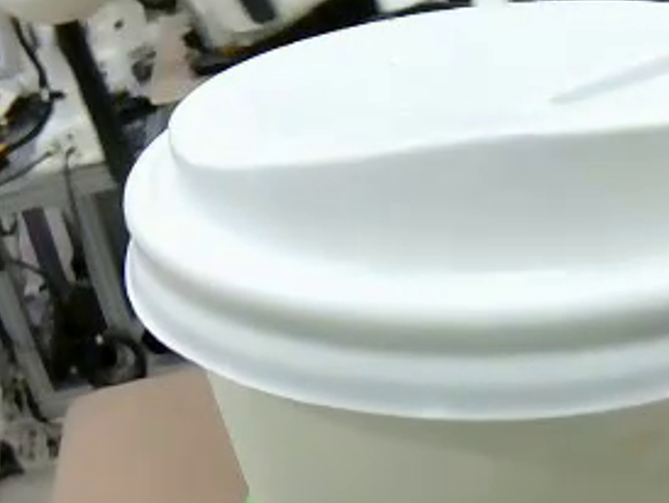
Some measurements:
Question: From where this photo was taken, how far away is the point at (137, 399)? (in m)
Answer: roughly 0.921 meters

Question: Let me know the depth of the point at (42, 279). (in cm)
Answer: roughly 243.8 centimeters

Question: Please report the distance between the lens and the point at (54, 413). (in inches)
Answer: roughly 92.7 inches

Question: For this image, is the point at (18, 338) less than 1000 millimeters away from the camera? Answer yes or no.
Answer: no

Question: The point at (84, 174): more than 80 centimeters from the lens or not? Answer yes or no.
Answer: yes

